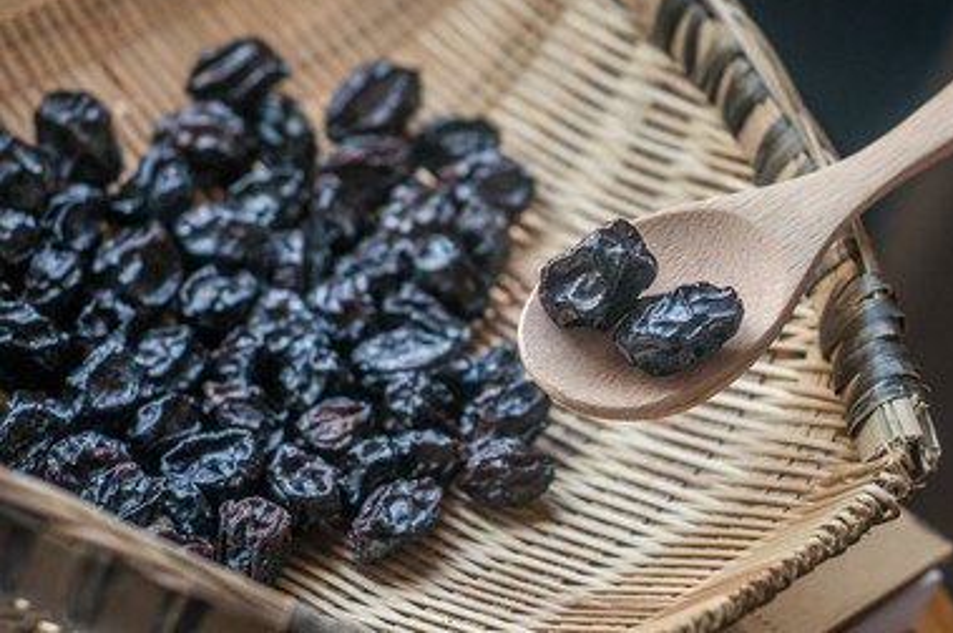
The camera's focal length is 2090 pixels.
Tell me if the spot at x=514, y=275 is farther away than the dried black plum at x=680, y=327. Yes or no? yes
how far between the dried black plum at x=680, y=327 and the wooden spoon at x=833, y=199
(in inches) 1.8 in
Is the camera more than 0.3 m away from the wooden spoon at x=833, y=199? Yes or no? yes
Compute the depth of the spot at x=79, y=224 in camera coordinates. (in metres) 0.429 m
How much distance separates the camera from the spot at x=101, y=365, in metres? 0.397 m
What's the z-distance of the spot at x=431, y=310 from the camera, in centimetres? 43.4 cm
